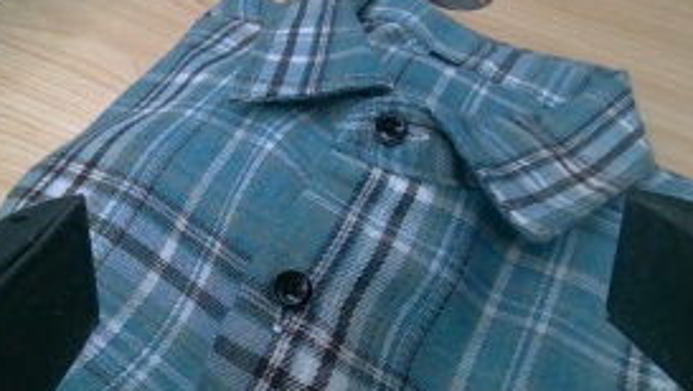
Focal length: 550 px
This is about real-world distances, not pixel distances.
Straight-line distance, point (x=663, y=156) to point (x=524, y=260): 5.2 inches.
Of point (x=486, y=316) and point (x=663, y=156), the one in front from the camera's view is point (x=486, y=316).
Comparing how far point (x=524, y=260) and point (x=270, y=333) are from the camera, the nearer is point (x=270, y=333).
